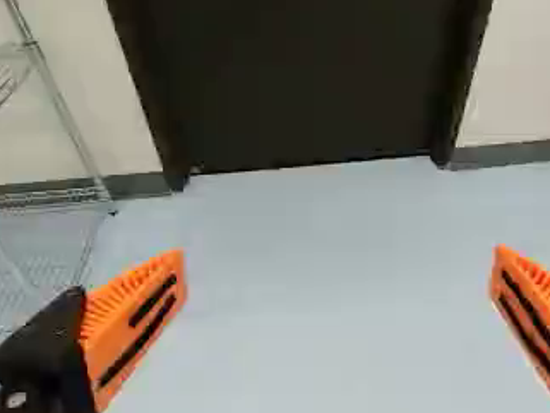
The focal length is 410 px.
Point (242, 36) lies at roughly 1152 mm from the camera.
From the viewpoint of this photo, point (343, 96) is 1284 mm away.
The distance between the lens and point (86, 17) is 1090 mm.
The estimated distance from point (261, 105) to point (242, 36) is 228 mm.
In camera coordinates, point (59, 88) has a depth of 1174 mm.
The distance from the camera to point (389, 259) is 1163 mm.
